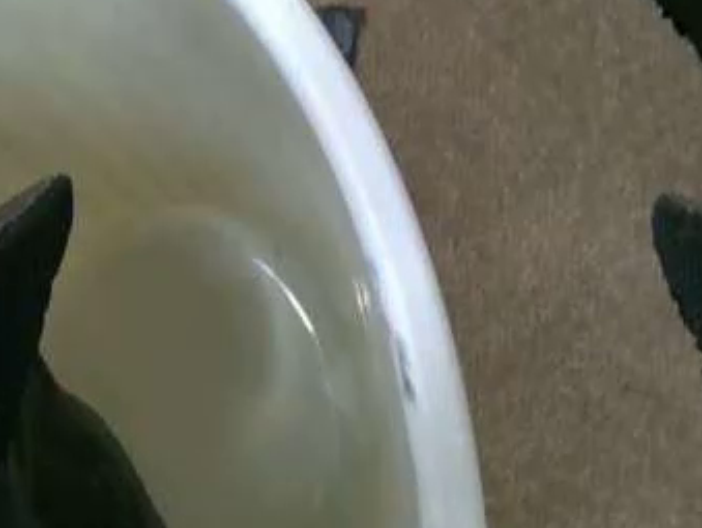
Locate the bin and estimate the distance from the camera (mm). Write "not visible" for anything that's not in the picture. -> (307,104), 123 mm
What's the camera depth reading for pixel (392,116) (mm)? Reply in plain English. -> The camera sees pixel (392,116) at a depth of 401 mm.
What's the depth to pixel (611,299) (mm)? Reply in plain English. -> In camera coordinates, pixel (611,299) has a depth of 389 mm.
